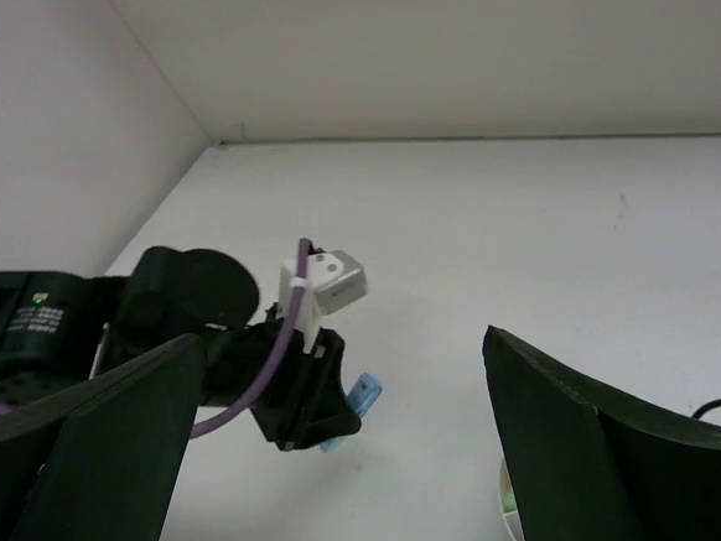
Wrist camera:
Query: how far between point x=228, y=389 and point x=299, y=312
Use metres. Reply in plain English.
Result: The estimated distance from point x=299, y=312 to point x=228, y=389 is 0.071 metres.
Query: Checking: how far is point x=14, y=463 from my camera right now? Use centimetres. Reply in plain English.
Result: The camera is separated from point x=14, y=463 by 6.8 centimetres.
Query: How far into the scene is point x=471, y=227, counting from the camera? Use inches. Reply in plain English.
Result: Point x=471, y=227 has a depth from the camera of 26.6 inches.
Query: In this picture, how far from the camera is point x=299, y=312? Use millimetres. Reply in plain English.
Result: The camera sees point x=299, y=312 at a depth of 347 millimetres.
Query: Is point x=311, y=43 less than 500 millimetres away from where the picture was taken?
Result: no
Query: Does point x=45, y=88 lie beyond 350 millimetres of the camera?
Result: yes
